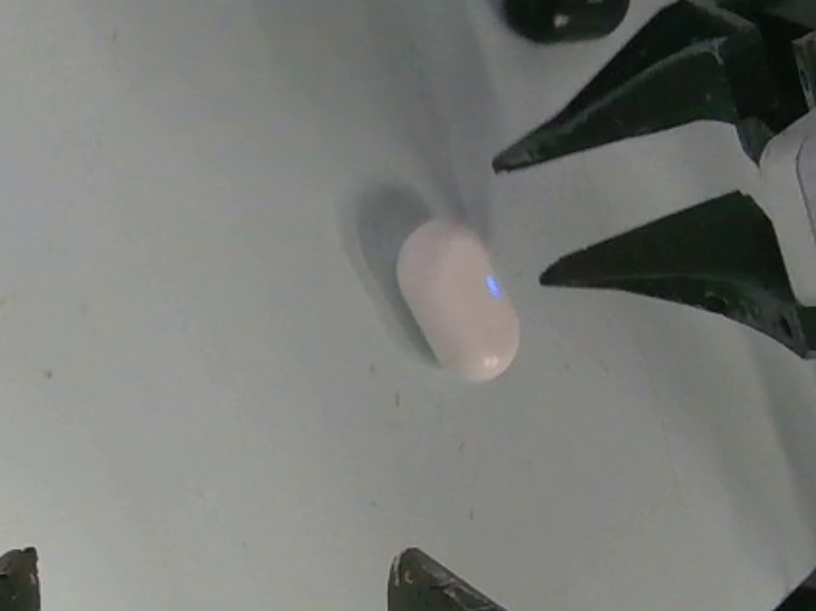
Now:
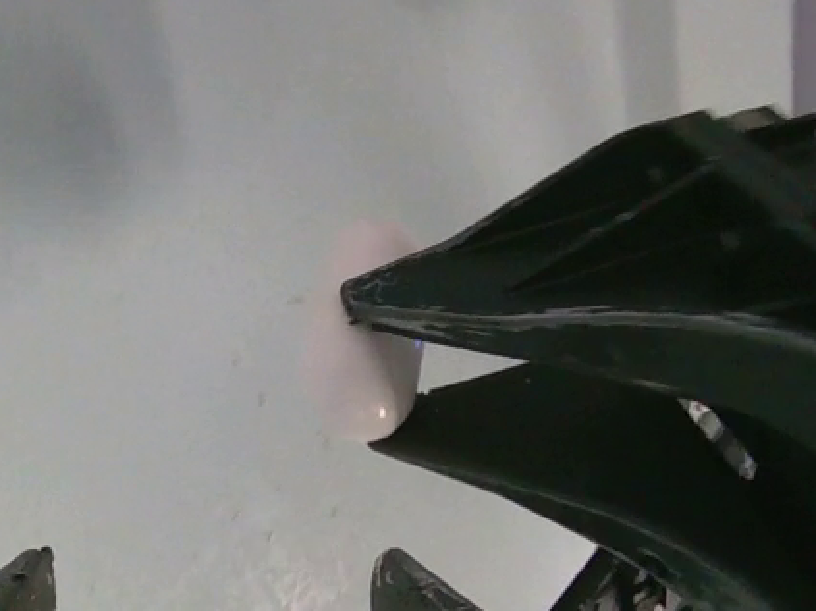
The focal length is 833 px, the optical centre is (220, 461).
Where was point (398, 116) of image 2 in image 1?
hidden
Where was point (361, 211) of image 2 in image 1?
[489, 246]
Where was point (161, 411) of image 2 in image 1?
[304, 402]
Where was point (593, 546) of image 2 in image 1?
[777, 598]
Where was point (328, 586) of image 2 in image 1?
hidden
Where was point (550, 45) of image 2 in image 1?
hidden
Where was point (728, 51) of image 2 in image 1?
out of view
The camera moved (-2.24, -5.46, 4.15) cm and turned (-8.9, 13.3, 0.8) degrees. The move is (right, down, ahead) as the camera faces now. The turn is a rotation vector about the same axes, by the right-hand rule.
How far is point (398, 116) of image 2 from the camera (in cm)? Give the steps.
Same point in image 1: hidden, so can't triangulate
Depth by eye ≈ 31.8 cm
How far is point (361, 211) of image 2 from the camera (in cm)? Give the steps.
Same point in image 1: (489, 246)
Lens distortion: small
Corrected for the turn = (489, 246) rotated by (8.9, -13.3, -0.8) degrees = (291, 112)
Shift in y = 112 - 211 = -99 px
Pixels from centre = 112 - 461 = -349 px
Depth = (focal length × move down - pixels from centre × move ahead) / shift = (833 × (-5.46) - (-349) × 4.15) / (-99) = (-4548.18 - (-1448.35)) / (-99) = -3099.83 / (-99) = 31.3 cm
